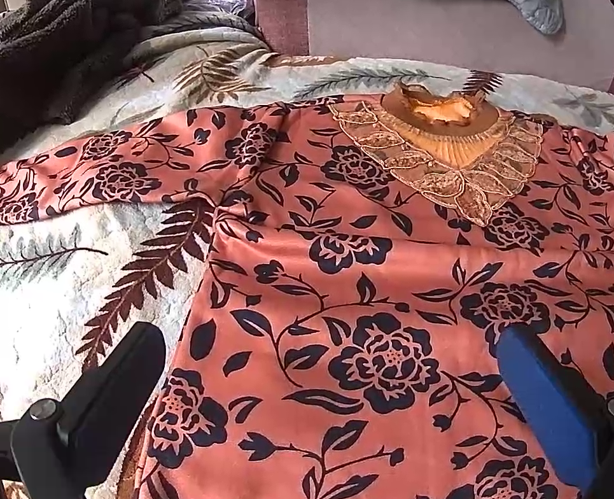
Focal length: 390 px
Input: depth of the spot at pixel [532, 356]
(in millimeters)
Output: 88
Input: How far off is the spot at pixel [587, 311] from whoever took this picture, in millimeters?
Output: 254
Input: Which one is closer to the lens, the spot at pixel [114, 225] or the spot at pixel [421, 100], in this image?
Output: spot at pixel [114, 225]
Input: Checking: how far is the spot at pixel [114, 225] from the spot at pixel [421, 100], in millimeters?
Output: 389
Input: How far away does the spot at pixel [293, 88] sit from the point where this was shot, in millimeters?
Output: 506
